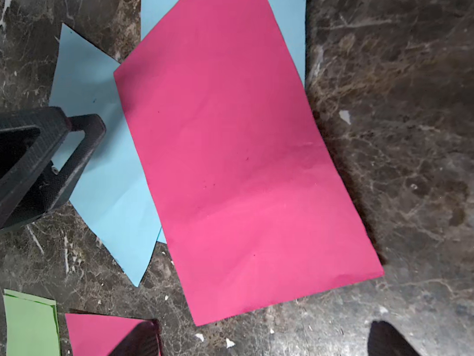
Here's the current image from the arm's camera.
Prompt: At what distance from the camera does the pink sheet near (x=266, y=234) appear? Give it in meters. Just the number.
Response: 0.186

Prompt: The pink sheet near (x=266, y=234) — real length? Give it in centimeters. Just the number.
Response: 20.8

